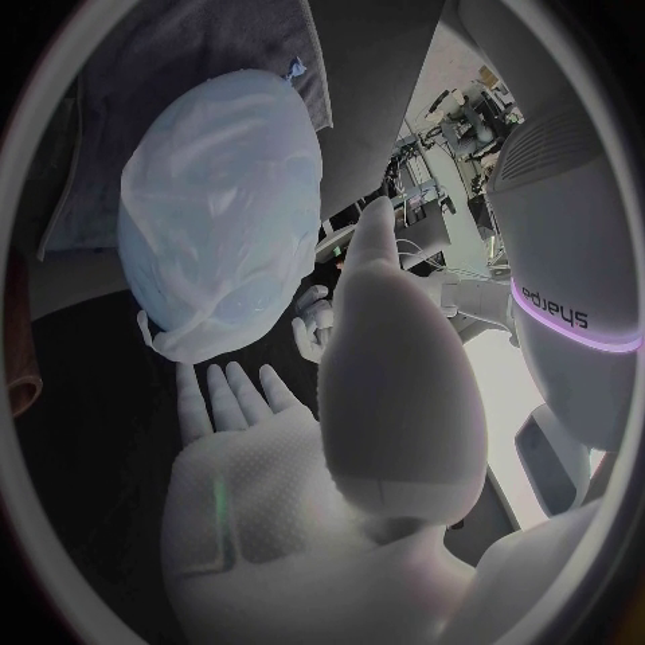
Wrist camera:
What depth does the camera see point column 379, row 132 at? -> about 28.8 centimetres
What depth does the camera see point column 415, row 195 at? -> about 102.5 centimetres
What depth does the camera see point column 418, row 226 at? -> about 107.7 centimetres
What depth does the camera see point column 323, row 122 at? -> about 21.6 centimetres
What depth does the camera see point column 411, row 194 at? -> about 102.4 centimetres
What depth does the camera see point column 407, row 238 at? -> about 111.4 centimetres
